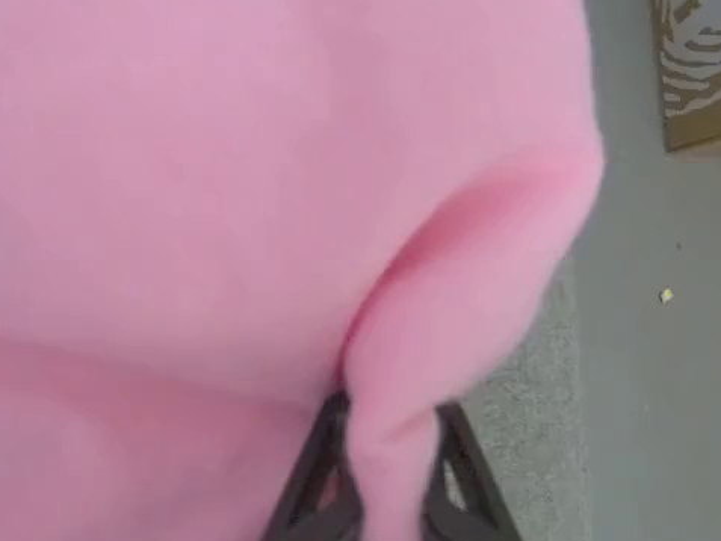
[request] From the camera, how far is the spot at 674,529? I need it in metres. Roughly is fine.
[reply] The spot at 674,529 sits about 0.64 metres away.
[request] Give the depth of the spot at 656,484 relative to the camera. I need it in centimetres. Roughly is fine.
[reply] Around 64 centimetres.
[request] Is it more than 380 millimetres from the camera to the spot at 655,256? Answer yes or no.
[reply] Yes.
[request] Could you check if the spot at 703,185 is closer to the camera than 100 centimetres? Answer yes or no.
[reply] Yes.
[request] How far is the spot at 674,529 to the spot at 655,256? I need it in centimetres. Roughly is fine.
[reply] About 25 centimetres apart.
